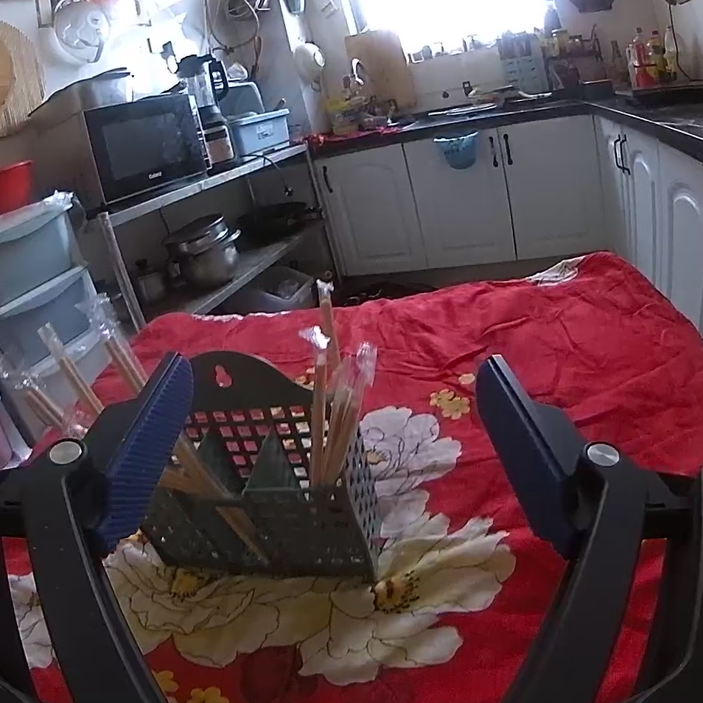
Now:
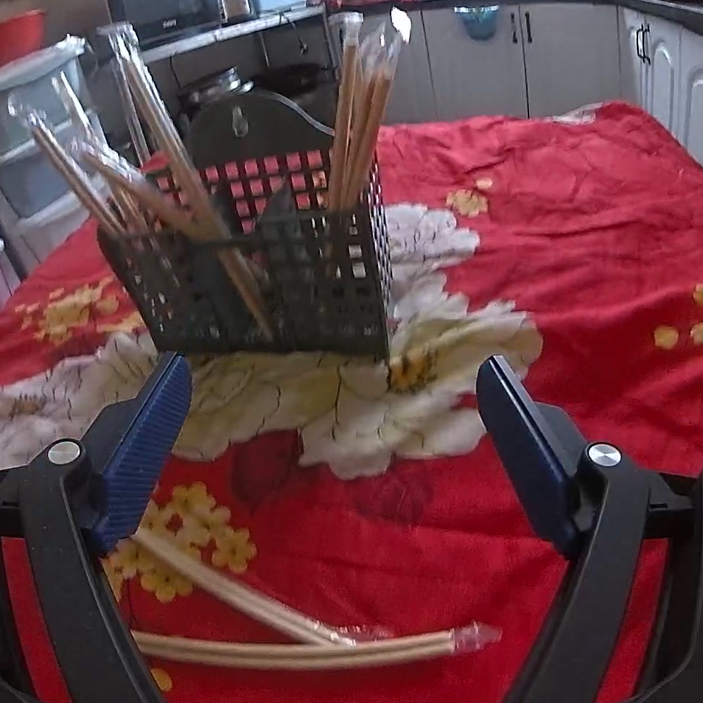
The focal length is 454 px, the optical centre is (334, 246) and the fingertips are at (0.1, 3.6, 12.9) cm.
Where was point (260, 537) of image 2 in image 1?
out of view
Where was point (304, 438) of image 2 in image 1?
[303, 652]
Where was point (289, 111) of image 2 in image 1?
[269, 368]
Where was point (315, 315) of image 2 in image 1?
[306, 549]
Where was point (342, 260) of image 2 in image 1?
[326, 517]
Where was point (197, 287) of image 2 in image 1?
[197, 526]
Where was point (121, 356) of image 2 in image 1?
[131, 565]
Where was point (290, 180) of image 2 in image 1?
[275, 426]
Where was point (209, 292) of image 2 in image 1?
[208, 530]
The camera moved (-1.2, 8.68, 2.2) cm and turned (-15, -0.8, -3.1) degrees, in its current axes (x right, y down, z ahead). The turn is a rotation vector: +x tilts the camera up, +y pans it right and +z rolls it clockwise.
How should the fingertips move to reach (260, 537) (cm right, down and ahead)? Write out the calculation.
In image 1: out of view, so can't triangulate
Estimated depth ≈ 18.3 cm
Right of the camera ≈ -3.5 cm
Down from the camera ≈ 14.0 cm
Offset = (right, down, depth) - fingertips = (-3.5, 14.0, 18.3) - (0.1, 3.6, 12.9) = (-3.6, 10.4, 5.4) cm
If I closed now, would that point be between the fingertips? no
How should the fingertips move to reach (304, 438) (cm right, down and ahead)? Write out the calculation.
In image 1: (303, 652)
Lens distortion: too large to triangulate
Estimated depth ≈ 23.1 cm
Right of the camera ≈ -1.6 cm
Down from the camera ≈ 10.4 cm
Offset = (right, down, depth) - fingertips = (-1.6, 10.4, 23.1) - (0.1, 3.6, 12.9) = (-1.7, 6.8, 10.2) cm
If I closed now, would that point be between the fingertips? no
